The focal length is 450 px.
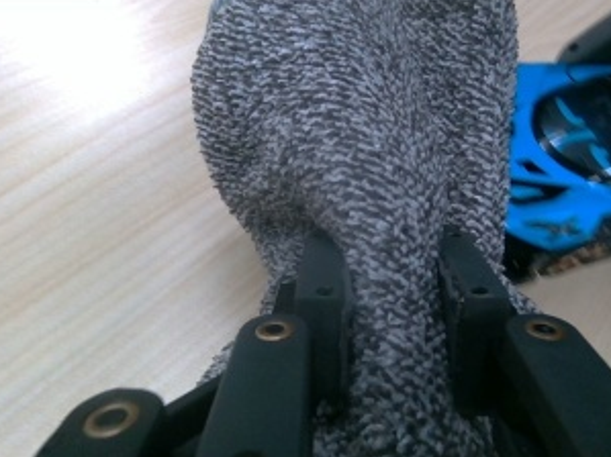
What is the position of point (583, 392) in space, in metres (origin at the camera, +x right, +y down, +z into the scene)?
(0.034, 0.020, 0.051)

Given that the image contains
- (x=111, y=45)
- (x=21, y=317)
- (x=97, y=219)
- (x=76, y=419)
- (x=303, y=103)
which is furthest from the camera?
(x=111, y=45)

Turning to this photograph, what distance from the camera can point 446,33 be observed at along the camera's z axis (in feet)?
0.32

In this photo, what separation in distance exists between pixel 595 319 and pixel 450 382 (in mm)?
142

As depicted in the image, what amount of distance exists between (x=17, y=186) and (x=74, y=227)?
0.101 ft

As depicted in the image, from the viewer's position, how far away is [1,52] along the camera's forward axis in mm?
220

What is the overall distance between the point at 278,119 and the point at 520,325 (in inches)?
2.30

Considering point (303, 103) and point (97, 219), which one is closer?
point (303, 103)

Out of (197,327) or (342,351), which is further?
(197,327)

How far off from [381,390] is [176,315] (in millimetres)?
108

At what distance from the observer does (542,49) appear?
271 millimetres

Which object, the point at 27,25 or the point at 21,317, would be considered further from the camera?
the point at 27,25

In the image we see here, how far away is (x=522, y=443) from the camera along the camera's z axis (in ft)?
0.20

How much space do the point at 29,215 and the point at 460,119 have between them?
16.3 centimetres

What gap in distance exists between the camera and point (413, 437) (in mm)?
69

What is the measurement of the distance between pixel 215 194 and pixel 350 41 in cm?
11.3

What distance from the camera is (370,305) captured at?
0.254ft

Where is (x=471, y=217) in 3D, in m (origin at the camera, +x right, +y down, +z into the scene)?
(0.036, -0.002, 0.093)

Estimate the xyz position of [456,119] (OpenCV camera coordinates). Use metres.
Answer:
(0.034, -0.024, 0.096)

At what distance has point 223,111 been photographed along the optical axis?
0.323ft

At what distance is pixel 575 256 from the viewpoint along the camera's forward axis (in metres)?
0.11

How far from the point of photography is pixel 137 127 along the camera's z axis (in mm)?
206

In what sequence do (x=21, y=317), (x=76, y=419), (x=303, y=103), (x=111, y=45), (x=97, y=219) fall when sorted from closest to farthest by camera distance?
(x=76, y=419) → (x=303, y=103) → (x=21, y=317) → (x=97, y=219) → (x=111, y=45)
